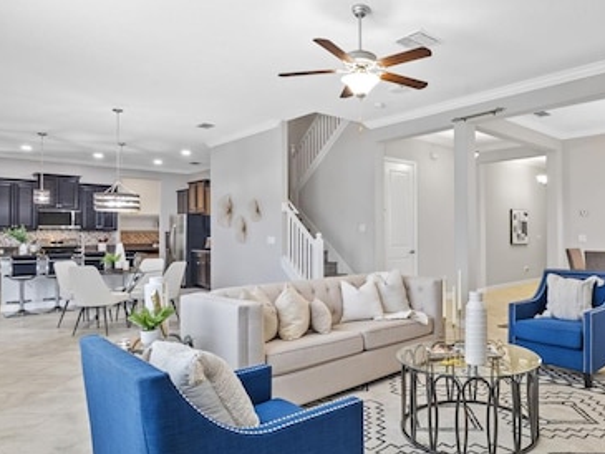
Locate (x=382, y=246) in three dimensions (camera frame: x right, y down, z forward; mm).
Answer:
(1204, 280, 7037)

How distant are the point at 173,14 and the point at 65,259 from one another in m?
6.46

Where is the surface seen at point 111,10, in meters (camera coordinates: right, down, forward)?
(-1.34, -1.58, 3.86)

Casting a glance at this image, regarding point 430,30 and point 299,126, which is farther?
point 299,126

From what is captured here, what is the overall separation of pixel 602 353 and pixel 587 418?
84 cm

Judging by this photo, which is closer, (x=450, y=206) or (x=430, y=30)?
(x=430, y=30)

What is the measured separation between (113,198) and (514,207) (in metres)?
7.83

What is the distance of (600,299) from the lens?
3.78 meters

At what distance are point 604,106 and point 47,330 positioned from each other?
794 cm

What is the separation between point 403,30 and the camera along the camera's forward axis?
3.84 metres

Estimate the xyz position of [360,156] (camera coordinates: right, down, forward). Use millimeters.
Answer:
(926, -1070, 7360)

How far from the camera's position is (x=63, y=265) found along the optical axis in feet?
24.4

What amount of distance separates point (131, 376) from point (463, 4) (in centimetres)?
320

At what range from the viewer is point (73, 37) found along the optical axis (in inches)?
176

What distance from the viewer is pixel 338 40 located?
4.14 m

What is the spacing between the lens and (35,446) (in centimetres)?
320

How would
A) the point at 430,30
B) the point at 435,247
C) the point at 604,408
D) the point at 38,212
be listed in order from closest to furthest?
1. the point at 604,408
2. the point at 430,30
3. the point at 435,247
4. the point at 38,212

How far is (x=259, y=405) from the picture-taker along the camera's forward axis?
2.33 meters

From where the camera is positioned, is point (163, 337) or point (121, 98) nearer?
point (163, 337)

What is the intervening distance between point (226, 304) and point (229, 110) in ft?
12.9

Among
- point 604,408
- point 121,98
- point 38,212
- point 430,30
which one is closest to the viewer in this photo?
point 604,408

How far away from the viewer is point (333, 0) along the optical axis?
3418 mm

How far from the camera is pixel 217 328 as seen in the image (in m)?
3.44
